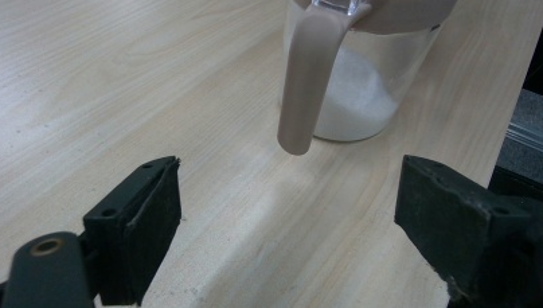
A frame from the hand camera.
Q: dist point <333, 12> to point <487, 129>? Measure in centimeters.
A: 16.2 cm
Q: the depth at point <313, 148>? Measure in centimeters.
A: 18.4 cm
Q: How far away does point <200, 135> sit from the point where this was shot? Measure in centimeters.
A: 18.5 cm
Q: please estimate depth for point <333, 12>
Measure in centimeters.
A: 10.6 cm
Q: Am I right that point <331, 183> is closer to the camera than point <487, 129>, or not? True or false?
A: true
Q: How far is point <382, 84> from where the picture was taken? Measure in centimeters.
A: 15.5 cm
